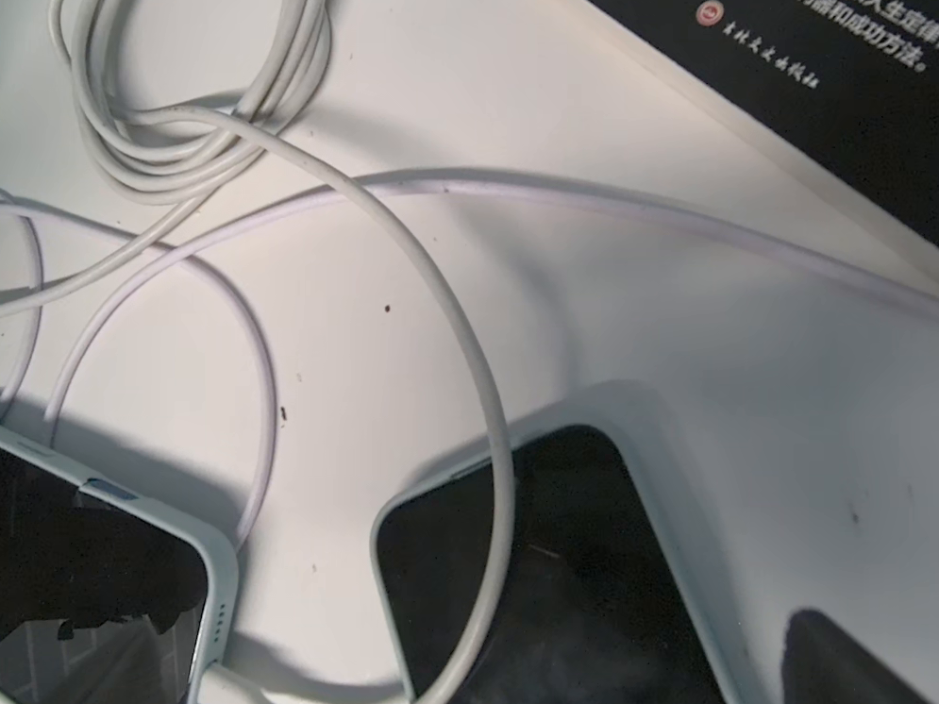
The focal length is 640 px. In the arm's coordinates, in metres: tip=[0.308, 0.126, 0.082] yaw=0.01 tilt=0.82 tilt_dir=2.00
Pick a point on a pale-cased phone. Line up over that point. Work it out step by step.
Pale-cased phone: pixel (597, 574)
Where the gripper would land: (563, 576)
Gap right in the picture ~ 0.008 m
Gap up in the picture ~ 0.001 m
Picture right, in the arm's axes = (cos(yaw), sin(yaw)) = (cos(0.01), sin(0.01)) = (1.000, 0.010)
Picture up, in the arm's axes = (-sin(yaw), cos(yaw)) = (-0.010, 1.000)
Move = gap right * picture right + gap up * picture up = 0.008 * (1.000, 0.010) + 0.001 * (-0.010, 1.000) = (0.008, 0.001) m
Target = tip + move = (0.308, 0.126) + (0.008, 0.001) = (0.316, 0.127) m
Length of the move = sqrt(0.008**2 + 0.001**2) = 0.008 m
Lined up before moving (within 0.02 m)? 0.008 < 0.02, so yes
